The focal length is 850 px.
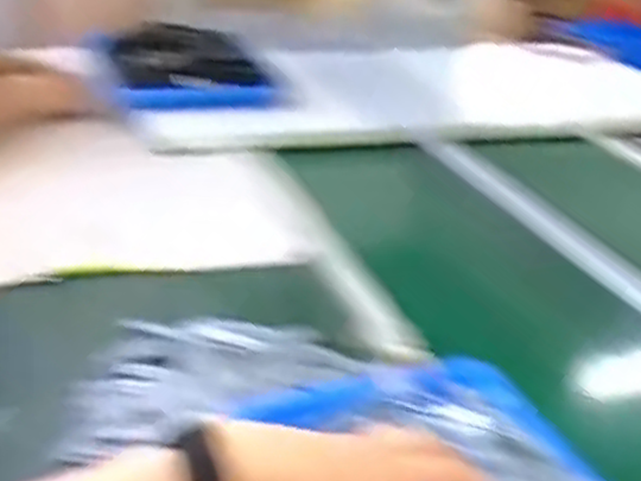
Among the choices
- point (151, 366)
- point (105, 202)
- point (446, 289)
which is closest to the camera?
point (151, 366)

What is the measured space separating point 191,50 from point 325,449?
4.153ft

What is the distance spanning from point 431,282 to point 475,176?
352 millimetres

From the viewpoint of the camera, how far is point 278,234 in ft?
5.291

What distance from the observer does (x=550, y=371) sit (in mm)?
2143

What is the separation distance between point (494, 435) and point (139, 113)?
3.087 ft

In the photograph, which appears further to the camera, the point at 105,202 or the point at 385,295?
the point at 385,295

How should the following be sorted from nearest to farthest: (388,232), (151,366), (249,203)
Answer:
(151,366), (249,203), (388,232)

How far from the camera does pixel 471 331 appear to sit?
205.3cm

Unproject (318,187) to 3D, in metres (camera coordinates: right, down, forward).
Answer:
(-0.003, -0.099, 1.578)

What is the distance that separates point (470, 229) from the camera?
6.023ft

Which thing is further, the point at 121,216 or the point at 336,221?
the point at 336,221

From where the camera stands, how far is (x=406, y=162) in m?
1.631

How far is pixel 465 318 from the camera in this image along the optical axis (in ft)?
6.630

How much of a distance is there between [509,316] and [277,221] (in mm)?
732

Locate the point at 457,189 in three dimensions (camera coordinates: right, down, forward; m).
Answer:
(0.282, -0.104, 1.748)

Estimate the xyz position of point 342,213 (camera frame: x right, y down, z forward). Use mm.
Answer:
(43, -53, 1665)

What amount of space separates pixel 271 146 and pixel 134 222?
270 mm

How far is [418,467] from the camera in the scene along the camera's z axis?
0.470 m

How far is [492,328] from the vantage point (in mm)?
2040

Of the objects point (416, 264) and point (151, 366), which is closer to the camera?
point (151, 366)

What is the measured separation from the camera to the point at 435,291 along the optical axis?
76.19 inches

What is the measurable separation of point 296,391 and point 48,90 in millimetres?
1001
